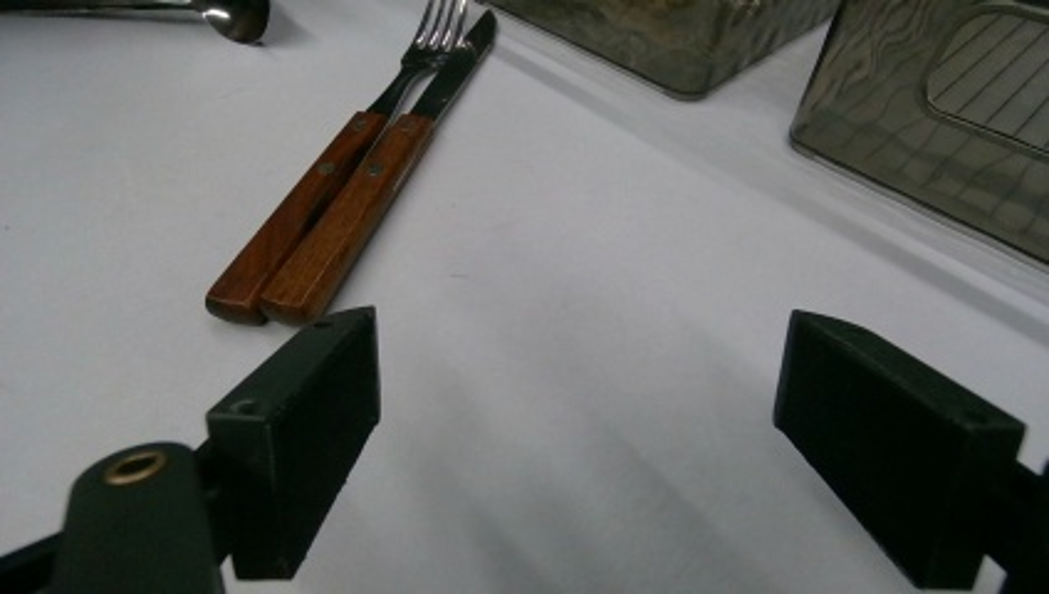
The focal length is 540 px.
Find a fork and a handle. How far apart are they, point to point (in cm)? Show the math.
Fork: at (231, 300), depth ≈ 14.7 cm
Handle: at (300, 290), depth ≈ 14.6 cm
Offset in the image plane ≈ 1.9 cm
Depth offset = 14.7 − 14.6 = 0.1 cm
Distance = √(offset in the image plane² + depth offset²) = √(1.9² + 0.1²) = 1.9 cm
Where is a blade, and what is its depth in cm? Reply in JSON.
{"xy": [449, 80], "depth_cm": 22.7}
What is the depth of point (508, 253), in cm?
16.9
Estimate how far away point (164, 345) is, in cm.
15.0
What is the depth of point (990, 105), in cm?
15.2
